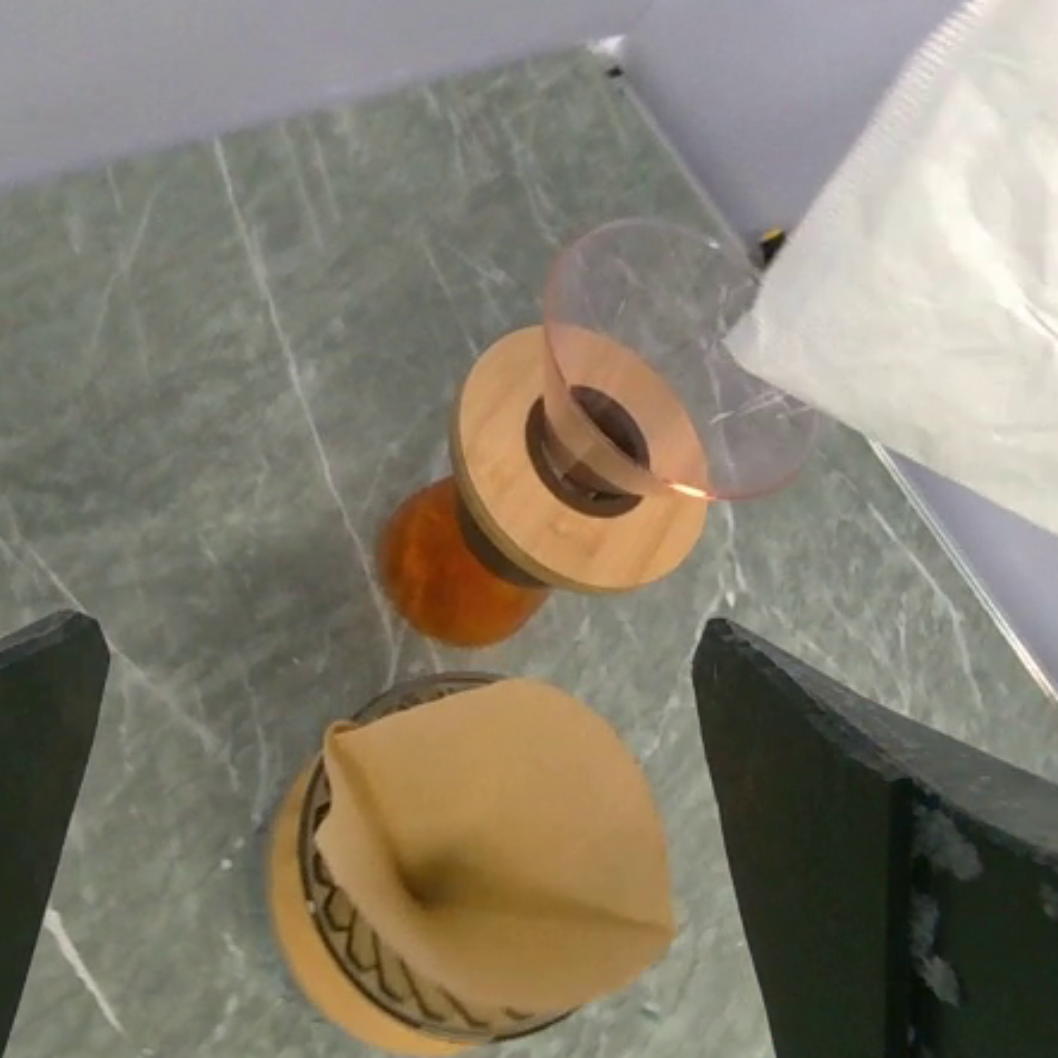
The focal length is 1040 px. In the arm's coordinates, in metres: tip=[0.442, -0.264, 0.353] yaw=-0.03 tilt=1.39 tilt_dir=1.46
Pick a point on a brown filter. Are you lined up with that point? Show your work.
Brown filter: at (493, 829)
Going straight down, the gripper lands at: (92, 899)
Offset right in the image ≈ 0.095 m
Offset up in the image ≈ 0.007 m
Image right, in the arm's axes = (cos(yaw), sin(yaw)) = (cos(-0.03), sin(-0.03)) = (1.000, -0.030)
Image up, in the arm's axes = (-sin(yaw), cos(yaw)) = (0.030, 1.000)
Move = offset right × image right + offset up × image up = 0.095 × (1.000, -0.030) + 0.007 × (0.030, 1.000) = (0.095, 0.004) m
New position = tip + move = (0.442, -0.264) + (0.095, 0.004) = (0.537, -0.260) m
Distance to move = √(0.095² + 0.004²) = 0.095 m
Lined up (within 0.02 m)? 0.095 ≥ 0.02, so no
